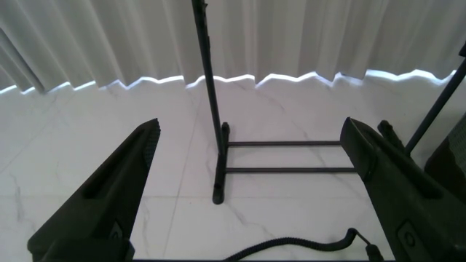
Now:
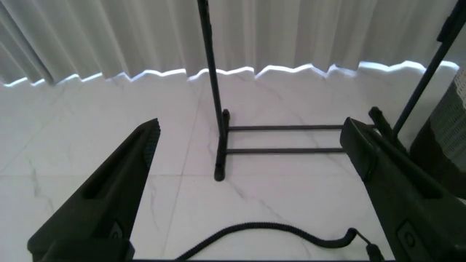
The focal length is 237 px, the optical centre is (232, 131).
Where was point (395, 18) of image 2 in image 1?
[405, 25]
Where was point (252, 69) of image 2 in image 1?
[253, 77]
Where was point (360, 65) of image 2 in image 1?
[367, 74]
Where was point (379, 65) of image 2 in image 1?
[387, 73]
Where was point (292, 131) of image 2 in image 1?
[296, 147]
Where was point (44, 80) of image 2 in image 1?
[34, 88]
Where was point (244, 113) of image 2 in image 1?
[244, 127]
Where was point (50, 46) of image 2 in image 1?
[40, 53]
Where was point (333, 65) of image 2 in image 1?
[339, 74]
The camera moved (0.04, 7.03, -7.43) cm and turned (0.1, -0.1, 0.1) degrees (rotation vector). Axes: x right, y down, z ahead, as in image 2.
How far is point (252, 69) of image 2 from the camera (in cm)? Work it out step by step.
Same point in image 1: (253, 77)
Lens distortion: small
With the camera's turn undone = (253, 77) rotated by (-0.1, 0.1, -0.1) degrees = (253, 77)
Parallax in y = 77 - 69 = 8 px, too small to triangulate
Depth ≈ 148.1 cm
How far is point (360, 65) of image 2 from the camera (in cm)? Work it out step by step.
Same point in image 1: (367, 74)
Lens distortion: small
With the camera's turn undone = (367, 74) rotated by (-0.1, 0.1, -0.1) degrees = (367, 74)
Parallax in y = 74 - 65 = 9 px, too small to triangulate
Depth ≈ 144.4 cm
